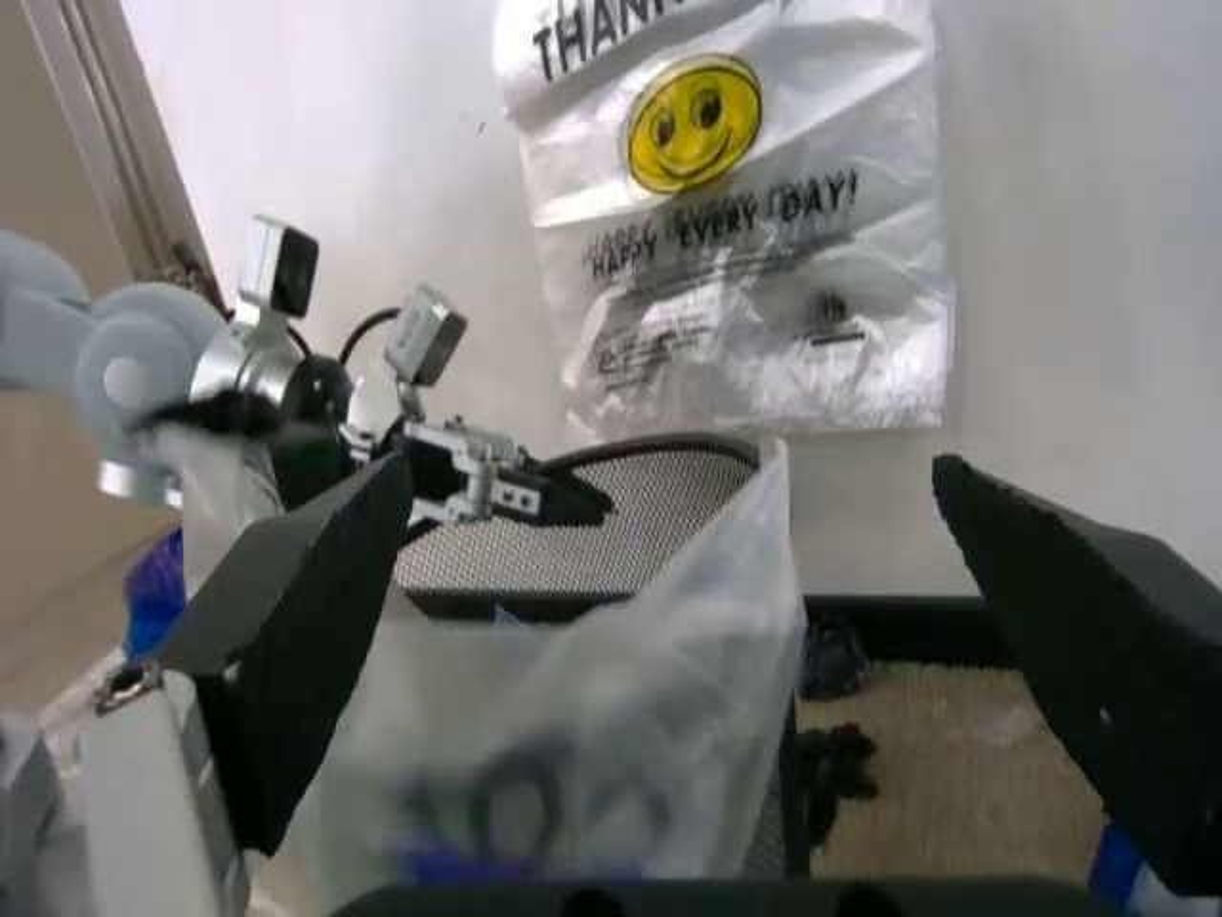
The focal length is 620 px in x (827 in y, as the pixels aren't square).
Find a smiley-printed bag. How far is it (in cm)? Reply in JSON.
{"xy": [732, 157], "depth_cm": 43.7}
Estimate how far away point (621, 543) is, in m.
0.376
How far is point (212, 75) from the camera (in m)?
0.787
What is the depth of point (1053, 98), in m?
0.397
